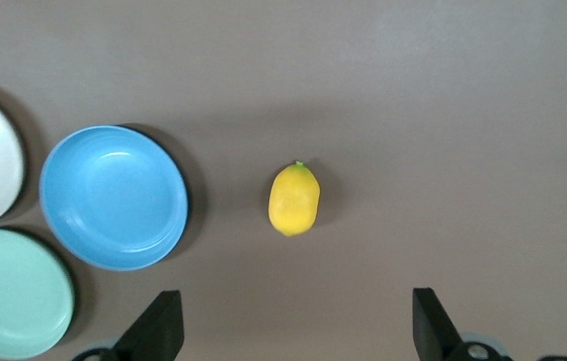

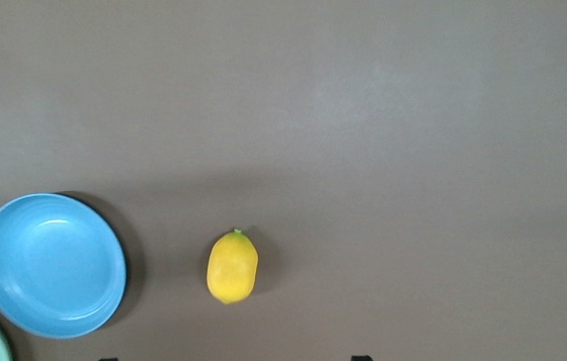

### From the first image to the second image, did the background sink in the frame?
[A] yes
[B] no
A

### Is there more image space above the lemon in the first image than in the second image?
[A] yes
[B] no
B

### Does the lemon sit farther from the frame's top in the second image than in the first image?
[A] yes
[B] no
A

